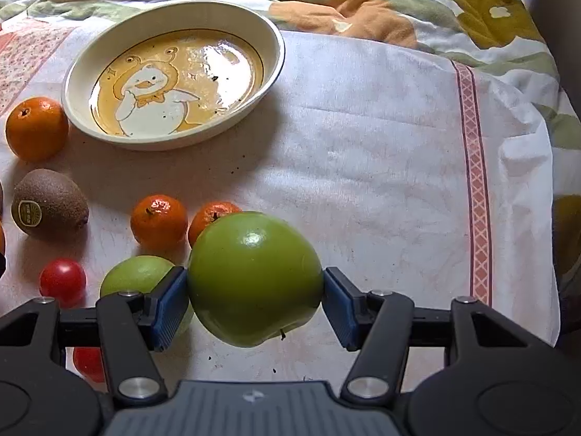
(1) How wide does the green apple at [253, 272] measure? (Unit: centimetres) Leave out the unit.
Solution: 4.5
(2) Along the viewing direction, how far away is the duck-printed plate? (Unit: centimetres) Leave out the unit.
Solution: 35.2
(3) Using depth, how far is the cream bowl at [178, 15] from the duck-printed plate at [178, 72]? (Unit: centimetres) Leave out the unit.
Solution: 8.0
